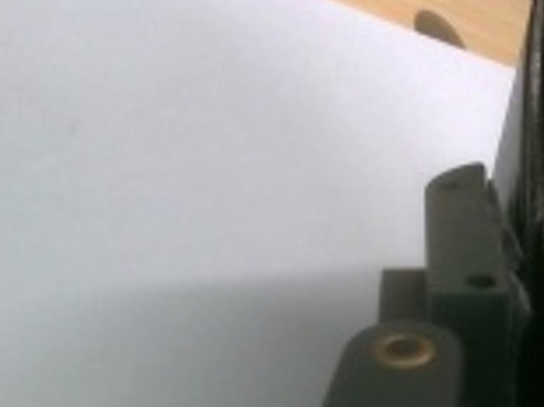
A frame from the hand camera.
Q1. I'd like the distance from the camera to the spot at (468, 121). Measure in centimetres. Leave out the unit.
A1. 39.0

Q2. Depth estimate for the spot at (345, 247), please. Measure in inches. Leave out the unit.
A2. 11.5

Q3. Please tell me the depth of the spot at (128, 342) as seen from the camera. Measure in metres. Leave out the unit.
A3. 0.223

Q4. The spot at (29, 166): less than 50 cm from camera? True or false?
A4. true

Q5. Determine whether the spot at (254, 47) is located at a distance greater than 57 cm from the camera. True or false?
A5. false

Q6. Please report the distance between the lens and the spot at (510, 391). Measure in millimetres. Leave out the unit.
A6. 81

